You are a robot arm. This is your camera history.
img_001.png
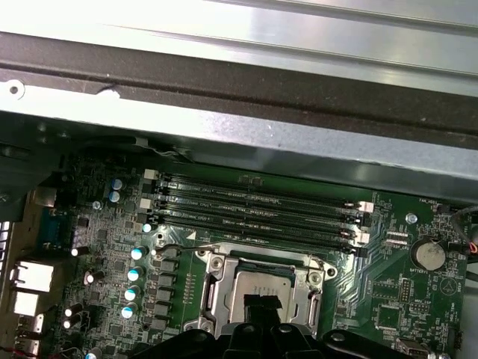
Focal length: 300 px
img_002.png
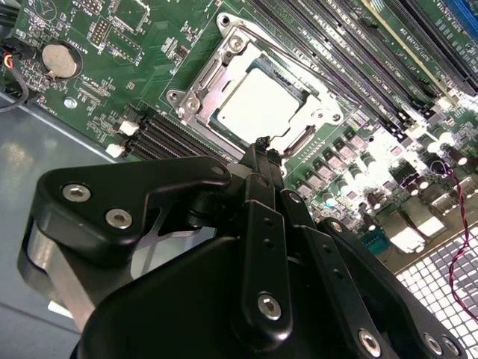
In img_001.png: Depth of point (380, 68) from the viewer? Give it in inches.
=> 9 in
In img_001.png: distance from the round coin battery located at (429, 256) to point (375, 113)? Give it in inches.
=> 7 in
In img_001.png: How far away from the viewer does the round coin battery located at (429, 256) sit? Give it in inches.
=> 8 in
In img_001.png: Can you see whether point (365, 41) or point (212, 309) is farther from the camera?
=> point (365, 41)
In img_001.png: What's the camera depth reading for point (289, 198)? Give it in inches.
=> 8 in
